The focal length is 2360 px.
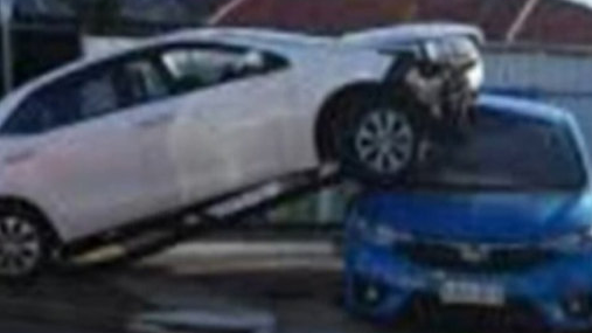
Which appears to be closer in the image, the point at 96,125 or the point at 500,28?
the point at 96,125

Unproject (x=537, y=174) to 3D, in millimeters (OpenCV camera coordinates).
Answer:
(1762, 59, 17280)

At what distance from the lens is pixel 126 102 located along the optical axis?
17815 mm

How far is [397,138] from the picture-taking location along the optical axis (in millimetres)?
17645

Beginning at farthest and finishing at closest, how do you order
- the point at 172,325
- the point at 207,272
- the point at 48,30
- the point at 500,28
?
the point at 500,28
the point at 48,30
the point at 207,272
the point at 172,325

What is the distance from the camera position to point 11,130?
1784 centimetres

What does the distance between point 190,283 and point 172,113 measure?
1.52 metres

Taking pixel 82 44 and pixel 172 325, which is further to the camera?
pixel 82 44

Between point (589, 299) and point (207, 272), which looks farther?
point (207, 272)

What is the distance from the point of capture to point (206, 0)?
6516cm

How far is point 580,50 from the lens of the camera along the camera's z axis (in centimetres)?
2844

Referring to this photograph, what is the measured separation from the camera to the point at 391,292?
1627cm

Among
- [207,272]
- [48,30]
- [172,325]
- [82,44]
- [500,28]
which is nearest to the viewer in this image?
[172,325]

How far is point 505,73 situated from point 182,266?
7.62 metres

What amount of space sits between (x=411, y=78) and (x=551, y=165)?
1245 millimetres

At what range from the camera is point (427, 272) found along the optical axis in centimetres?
1605

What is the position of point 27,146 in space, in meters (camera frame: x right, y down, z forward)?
(-2.02, -0.15, 17.71)

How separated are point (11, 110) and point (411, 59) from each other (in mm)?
3060

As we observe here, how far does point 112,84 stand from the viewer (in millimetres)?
17904

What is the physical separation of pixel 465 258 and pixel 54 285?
11.1 ft

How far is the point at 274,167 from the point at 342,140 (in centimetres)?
56

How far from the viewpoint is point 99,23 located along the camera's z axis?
2971cm

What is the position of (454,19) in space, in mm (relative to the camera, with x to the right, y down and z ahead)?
(4343, -4024, 64693)
